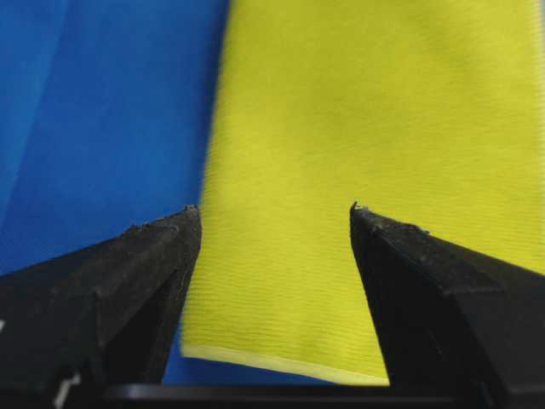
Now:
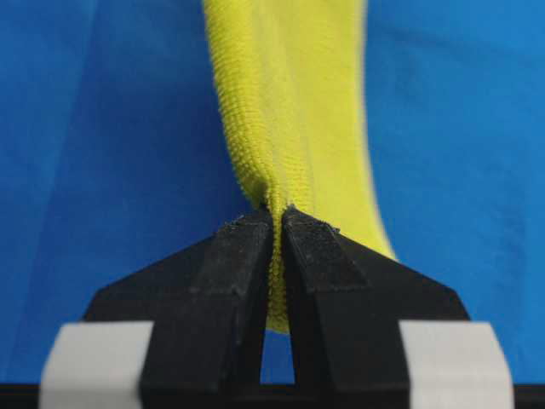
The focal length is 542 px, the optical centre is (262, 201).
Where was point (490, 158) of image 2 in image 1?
out of view
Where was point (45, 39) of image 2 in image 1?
[18, 22]
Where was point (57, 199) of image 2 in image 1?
[23, 210]
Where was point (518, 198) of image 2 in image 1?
out of view
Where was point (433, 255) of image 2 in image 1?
hidden
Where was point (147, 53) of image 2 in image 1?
[138, 37]
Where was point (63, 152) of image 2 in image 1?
[33, 152]
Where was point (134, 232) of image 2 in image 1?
hidden
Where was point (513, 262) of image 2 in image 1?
out of view
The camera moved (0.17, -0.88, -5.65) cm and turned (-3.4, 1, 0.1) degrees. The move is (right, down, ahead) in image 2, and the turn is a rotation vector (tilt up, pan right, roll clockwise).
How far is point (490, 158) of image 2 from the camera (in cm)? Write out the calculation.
In image 1: out of view, so can't triangulate
Depth by eye ≈ 29.8 cm
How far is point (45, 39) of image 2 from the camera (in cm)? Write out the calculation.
In image 1: (18, 22)
Lens distortion: small
With the camera's turn undone = (18, 22) rotated by (3.4, -1, -0.1) degrees = (1, -16)
Parallax in y = -16 - 39 = -55 px
Pixels from centre = -16 - 201 = -217 px
Depth = (focal length · move down - pixels from centre · move ahead) / parallax = (542 · (-0.88) - (-217) · (-5.65)) / (-55) = (-476.96 - 1226.05) / (-55) = -1703.01 / (-55) = 31.0 cm
